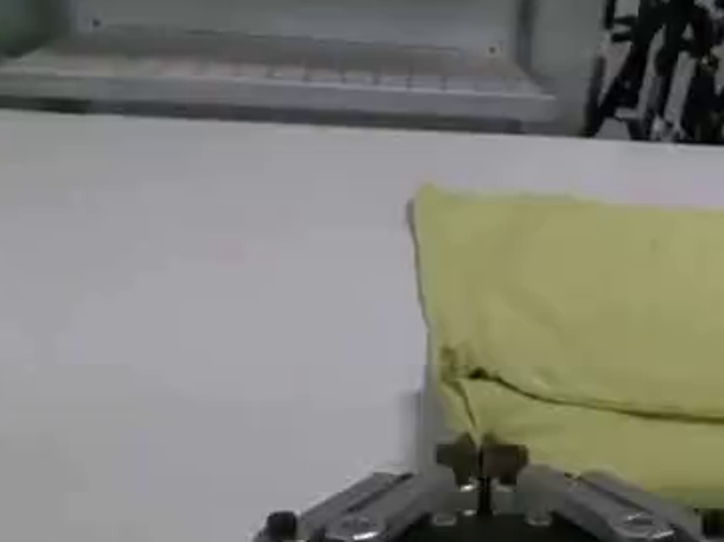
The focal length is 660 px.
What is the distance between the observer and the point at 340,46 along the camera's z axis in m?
1.332

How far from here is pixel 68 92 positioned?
1.062m

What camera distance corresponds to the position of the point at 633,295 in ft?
1.167

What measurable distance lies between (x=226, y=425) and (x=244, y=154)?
1.098 ft

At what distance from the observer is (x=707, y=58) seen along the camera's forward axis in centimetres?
105.7

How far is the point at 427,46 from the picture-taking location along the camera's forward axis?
1.384 meters

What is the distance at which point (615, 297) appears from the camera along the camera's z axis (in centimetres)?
35.3

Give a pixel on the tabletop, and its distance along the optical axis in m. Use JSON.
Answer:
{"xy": [80, 317], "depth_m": 0.335}

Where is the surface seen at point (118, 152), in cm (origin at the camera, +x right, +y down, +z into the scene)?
(-19.0, -9.3, 54.9)

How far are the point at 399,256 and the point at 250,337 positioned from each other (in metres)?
0.121

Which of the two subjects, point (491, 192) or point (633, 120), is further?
point (633, 120)

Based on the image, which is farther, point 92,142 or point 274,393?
point 92,142

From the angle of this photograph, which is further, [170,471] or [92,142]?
[92,142]

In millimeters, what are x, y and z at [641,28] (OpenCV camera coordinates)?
(549, -476, 1249)

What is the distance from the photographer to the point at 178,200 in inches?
18.48

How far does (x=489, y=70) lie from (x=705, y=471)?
1.117 meters

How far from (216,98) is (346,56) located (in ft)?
1.041

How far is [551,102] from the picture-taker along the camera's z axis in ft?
3.426
